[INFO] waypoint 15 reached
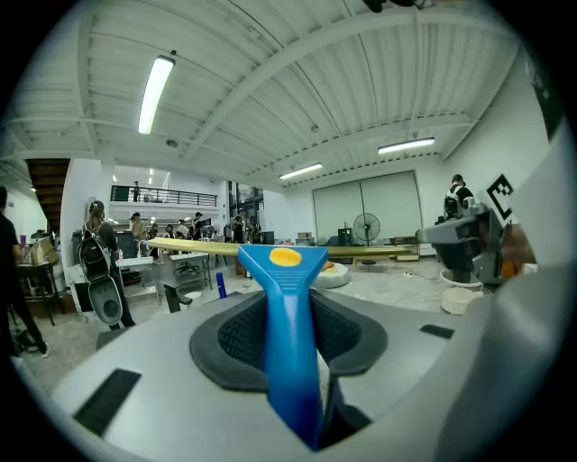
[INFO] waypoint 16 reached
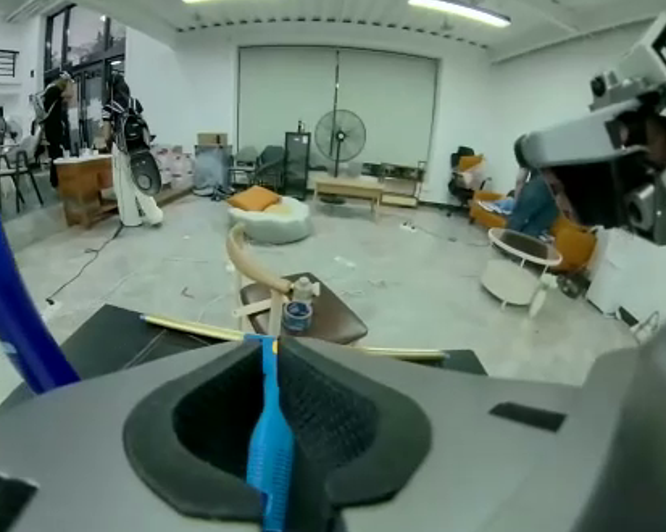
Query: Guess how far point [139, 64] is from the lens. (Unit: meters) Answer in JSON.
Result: {"estimate_m": 2.55}
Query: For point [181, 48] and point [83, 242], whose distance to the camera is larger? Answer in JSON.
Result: {"estimate": "point [181, 48]"}
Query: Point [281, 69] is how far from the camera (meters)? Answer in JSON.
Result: {"estimate_m": 3.21}
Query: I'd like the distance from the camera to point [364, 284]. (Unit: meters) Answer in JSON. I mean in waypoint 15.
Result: {"estimate_m": 2.20}
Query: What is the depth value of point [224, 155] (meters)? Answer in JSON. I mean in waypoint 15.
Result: {"estimate_m": 2.65}
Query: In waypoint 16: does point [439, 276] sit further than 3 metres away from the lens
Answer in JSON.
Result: {"estimate": false}
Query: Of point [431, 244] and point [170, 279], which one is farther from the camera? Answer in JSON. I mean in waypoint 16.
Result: {"estimate": "point [431, 244]"}
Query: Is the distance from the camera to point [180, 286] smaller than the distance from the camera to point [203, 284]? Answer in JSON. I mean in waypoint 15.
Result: {"estimate": true}
